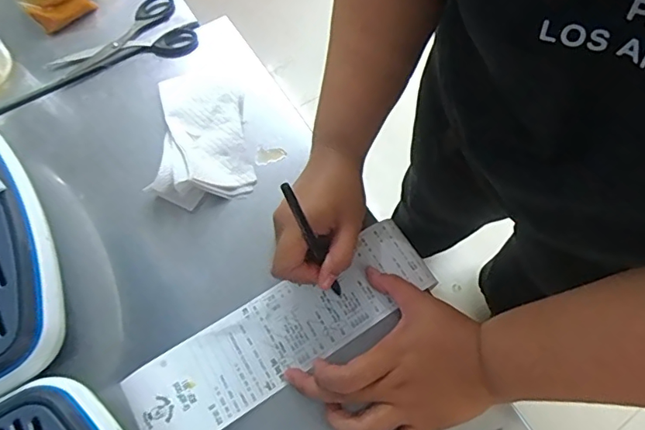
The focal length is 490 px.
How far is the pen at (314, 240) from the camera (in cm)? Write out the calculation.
Edges: (289, 184), (334, 293)
Physical span parallel to the image plane ≈ 9.8 cm
Span in pixels = √((334 − 289)² + (293 − 184)²) = 118 px
Depth = focal length × physical span / span in pixels = 490 × 9.8 / 118 = 40.7 cm
